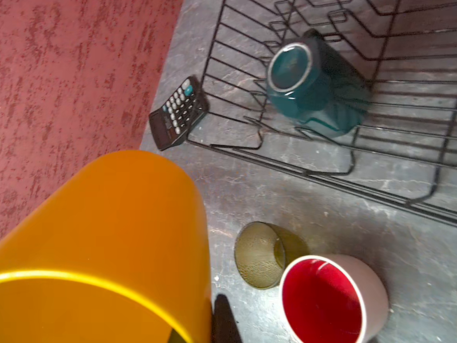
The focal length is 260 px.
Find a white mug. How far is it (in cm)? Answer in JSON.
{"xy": [332, 290], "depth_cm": 31.7}
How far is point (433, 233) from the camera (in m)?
0.264
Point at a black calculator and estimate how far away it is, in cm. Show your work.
Pixel: (173, 119)
Edges: (154, 139), (203, 92)
Size in pixels = √((203 − 154)² + (139 − 92)²) = 68 px
Actual size ≈ 15.7 cm
Distance from the camera = focal length × actual size / size in pixels = 260 × 15.7 / 68 = 60.0 cm
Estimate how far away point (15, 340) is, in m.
0.098
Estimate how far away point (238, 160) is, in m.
0.472
